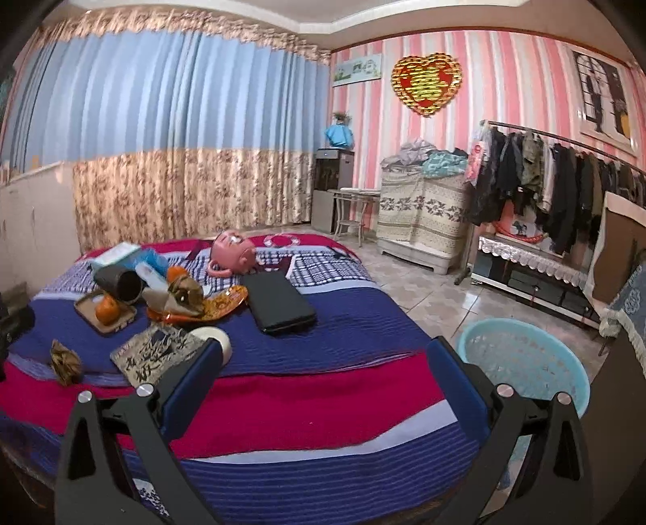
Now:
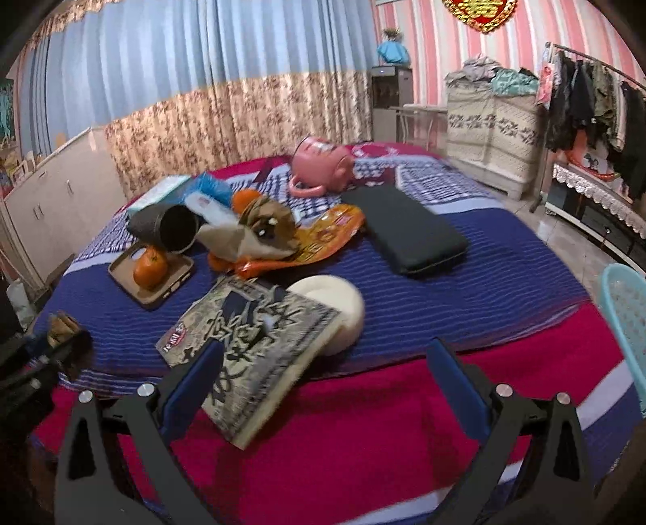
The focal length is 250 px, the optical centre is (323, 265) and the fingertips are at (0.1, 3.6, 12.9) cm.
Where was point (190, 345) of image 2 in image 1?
[131, 355]
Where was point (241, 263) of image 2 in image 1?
[165, 314]
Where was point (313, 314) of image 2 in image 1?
[197, 344]
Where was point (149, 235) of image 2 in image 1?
[110, 288]
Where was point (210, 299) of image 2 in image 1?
[145, 333]
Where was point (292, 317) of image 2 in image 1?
[186, 345]
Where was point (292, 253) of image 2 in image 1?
[198, 313]
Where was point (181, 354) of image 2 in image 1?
[125, 360]
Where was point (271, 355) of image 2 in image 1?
[172, 360]
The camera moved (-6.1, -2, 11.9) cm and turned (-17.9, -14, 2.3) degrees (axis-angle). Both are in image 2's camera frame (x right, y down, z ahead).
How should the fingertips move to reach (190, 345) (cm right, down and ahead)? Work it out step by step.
Same point in image 1: (131, 355)
Lens distortion: too large to triangulate
Depth ≈ 14.0 cm
Right of the camera ≈ -8.7 cm
Down from the camera ≈ 5.2 cm
Offset = (right, down, depth) - fingertips = (-8.7, 5.2, 14.0) - (0.1, 3.6, 12.9) = (-8.8, 1.6, 1.1) cm
If I closed now, would that point be between the fingertips? no
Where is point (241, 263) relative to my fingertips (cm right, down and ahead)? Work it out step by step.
Same point in image 1: (165, 314)
Lens distortion: too large to triangulate
Depth ≈ 17.8 cm
Right of the camera ≈ -6.1 cm
Down from the camera ≈ -0.2 cm
Offset = (right, down, depth) - fingertips = (-6.1, -0.2, 17.8) - (0.1, 3.6, 12.9) = (-6.2, -3.8, 4.9) cm
If I closed now, would that point be between the fingertips? no
